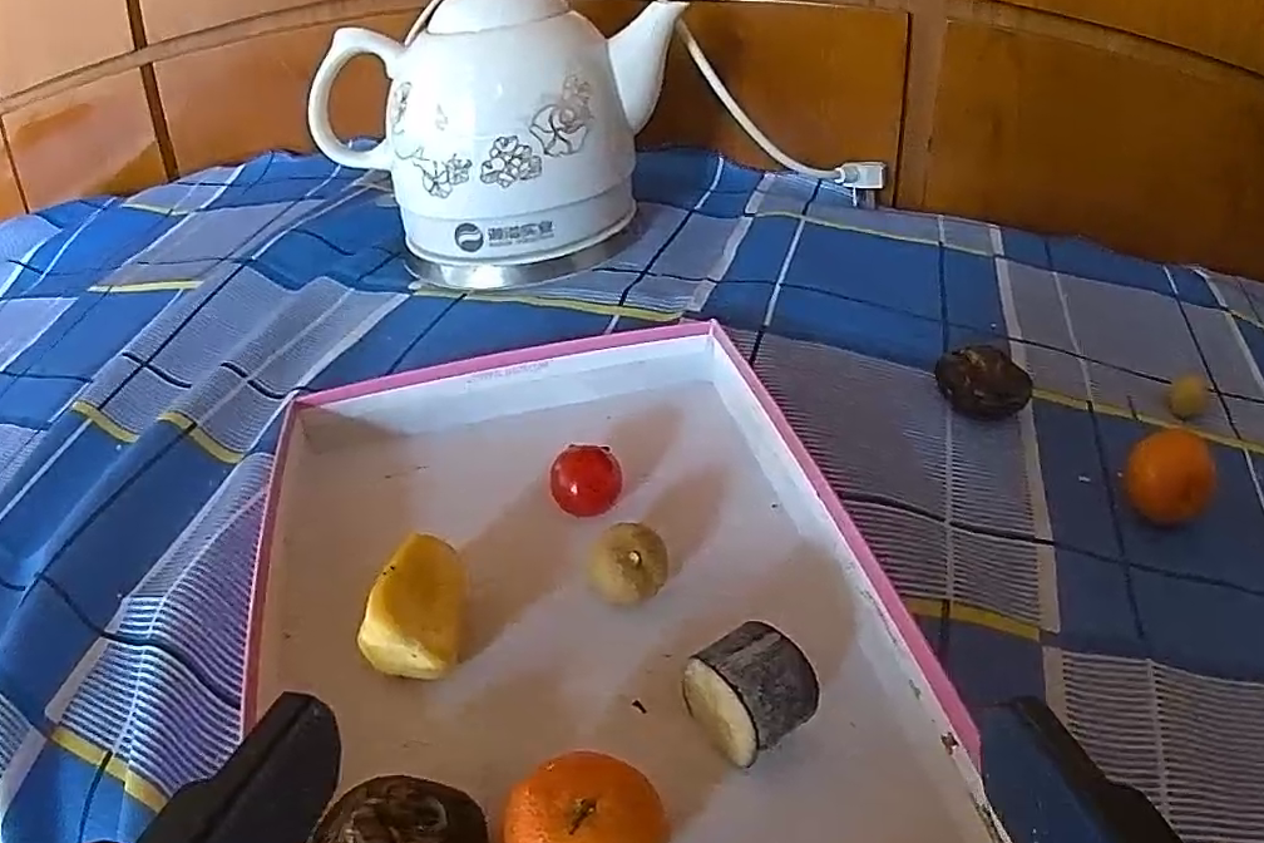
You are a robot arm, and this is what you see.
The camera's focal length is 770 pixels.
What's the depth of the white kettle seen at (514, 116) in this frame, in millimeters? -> 368
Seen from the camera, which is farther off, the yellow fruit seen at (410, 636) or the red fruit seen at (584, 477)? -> red fruit
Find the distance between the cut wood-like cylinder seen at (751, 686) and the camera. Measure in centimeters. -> 18.8
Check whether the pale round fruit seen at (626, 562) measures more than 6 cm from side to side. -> No
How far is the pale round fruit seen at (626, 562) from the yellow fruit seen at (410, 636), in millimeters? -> 69
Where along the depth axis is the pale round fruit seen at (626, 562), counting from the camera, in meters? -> 0.233
